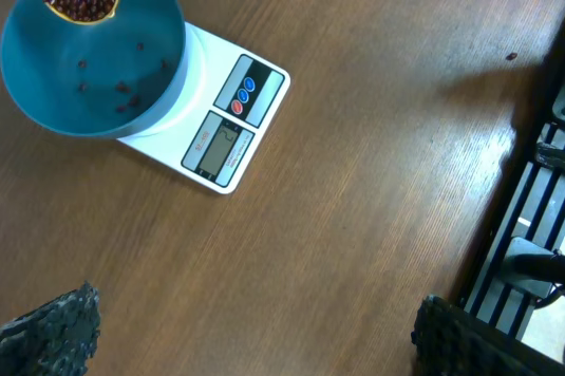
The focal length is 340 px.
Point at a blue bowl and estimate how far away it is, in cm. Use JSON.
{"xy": [46, 43], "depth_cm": 33.8}
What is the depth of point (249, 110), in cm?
37.2
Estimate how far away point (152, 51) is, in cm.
36.2
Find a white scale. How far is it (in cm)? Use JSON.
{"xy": [204, 137], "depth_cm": 36.6}
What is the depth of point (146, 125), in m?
0.329
